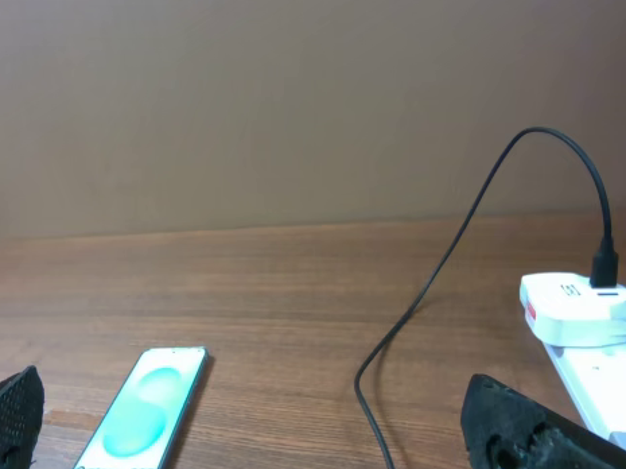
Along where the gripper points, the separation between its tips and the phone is 0.156 m.
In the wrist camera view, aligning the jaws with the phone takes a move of 0.092 m left and 0.204 m down.
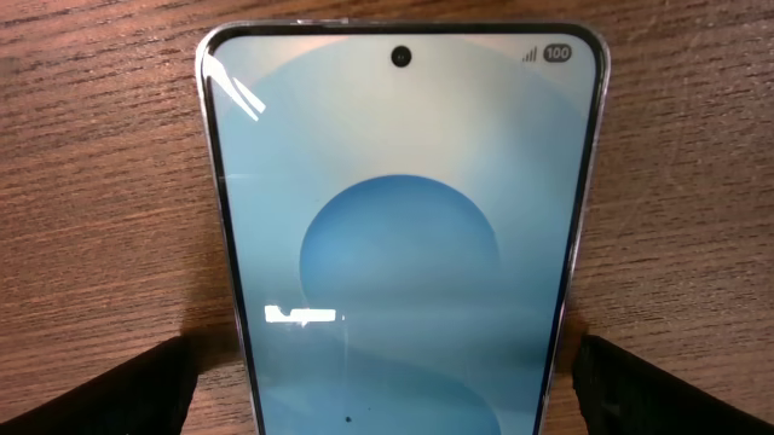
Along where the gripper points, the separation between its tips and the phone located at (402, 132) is 0.005 m.
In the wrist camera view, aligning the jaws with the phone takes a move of 0.004 m right and 0.054 m up.
